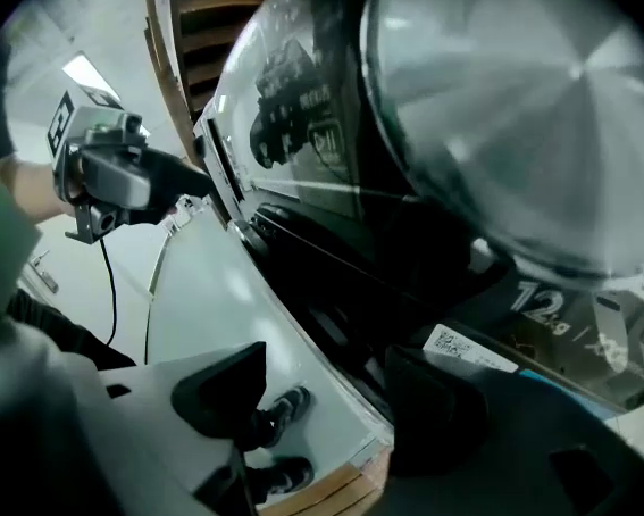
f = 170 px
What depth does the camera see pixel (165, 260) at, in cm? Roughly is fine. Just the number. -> 199
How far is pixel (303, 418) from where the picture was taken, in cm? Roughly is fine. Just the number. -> 49
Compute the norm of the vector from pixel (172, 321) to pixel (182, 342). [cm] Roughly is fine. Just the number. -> 32
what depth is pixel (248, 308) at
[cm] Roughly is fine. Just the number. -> 105
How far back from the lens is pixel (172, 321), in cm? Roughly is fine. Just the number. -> 110
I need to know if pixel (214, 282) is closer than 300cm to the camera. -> Yes
